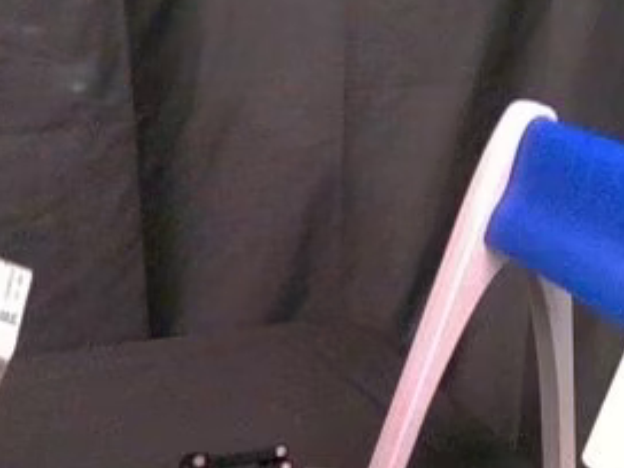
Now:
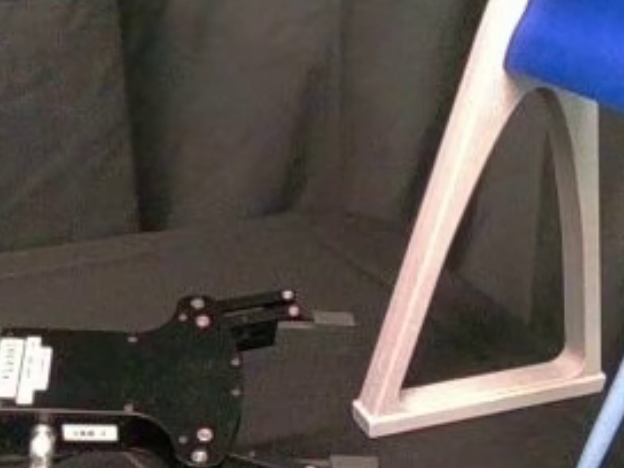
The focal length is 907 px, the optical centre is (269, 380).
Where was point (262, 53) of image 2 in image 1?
[270, 178]
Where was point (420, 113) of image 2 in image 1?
[418, 233]
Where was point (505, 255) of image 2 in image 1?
[497, 364]
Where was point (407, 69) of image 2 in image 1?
[405, 194]
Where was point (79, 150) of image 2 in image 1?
[94, 264]
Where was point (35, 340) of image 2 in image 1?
out of view
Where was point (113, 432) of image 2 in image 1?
out of view
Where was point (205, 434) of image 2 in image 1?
out of view
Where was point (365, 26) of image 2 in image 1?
[367, 155]
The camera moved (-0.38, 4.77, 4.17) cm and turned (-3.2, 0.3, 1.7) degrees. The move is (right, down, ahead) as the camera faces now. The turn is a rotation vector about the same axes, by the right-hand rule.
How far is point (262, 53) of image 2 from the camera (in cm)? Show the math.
Same point in image 1: (270, 178)
Lens distortion: small
Without the rotation = (270, 178) rotated by (3.2, -0.3, -1.7) degrees = (258, 124)
Shift in y = 124 - 53 = 71 px
Pixels from centre = 124 - 380 = -256 px
Depth = (focal length * move down - pixels from centre * move ahead) / shift = (907 * 4.77 - (-256) * 4.17) / 71 = (4326.39 - (-1067.52)) / 71 = 5393.91 / 71 = 76.0 cm
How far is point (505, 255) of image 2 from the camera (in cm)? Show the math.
Same point in image 1: (497, 364)
Lens distortion: small
Without the rotation = (497, 364) rotated by (3.2, -0.3, -1.7) degrees = (491, 307)
Shift in y = 307 - 255 = 52 px
Pixels from centre = 307 - 380 = -73 px
Depth = (focal length * move down - pixels from centre * move ahead) / shift = (907 * 4.77 - (-73) * 4.17) / 52 = (4326.39 - (-304.41)) / 52 = 4630.8 / 52 = 89.1 cm
